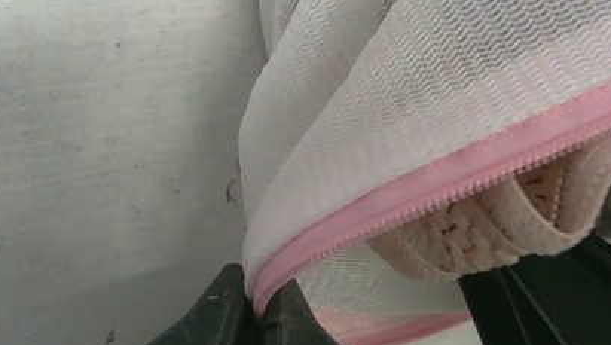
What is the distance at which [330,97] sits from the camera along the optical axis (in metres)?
0.117

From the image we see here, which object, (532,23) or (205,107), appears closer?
(532,23)

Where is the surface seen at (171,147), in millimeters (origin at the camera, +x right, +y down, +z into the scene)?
(-31, -6, 148)

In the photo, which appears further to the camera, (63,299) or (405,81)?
(63,299)

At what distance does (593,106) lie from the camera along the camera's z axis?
0.093 m

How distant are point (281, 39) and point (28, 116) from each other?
5.3cm

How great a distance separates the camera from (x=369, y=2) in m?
0.115

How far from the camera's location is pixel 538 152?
0.309 feet

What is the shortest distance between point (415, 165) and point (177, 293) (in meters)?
0.079

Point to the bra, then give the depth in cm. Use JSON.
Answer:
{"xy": [549, 200], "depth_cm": 12.0}

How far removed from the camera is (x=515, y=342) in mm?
132

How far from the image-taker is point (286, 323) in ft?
0.338

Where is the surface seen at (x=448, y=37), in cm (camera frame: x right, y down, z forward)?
(2.2, -2.1, 10.2)

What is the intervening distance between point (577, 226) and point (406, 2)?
0.164ft

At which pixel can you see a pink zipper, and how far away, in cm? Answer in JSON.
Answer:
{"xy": [579, 109], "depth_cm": 9.3}

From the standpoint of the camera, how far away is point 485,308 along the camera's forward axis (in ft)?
0.466

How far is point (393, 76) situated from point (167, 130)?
61 mm

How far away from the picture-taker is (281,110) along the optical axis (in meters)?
0.121

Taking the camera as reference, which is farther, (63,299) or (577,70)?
(63,299)
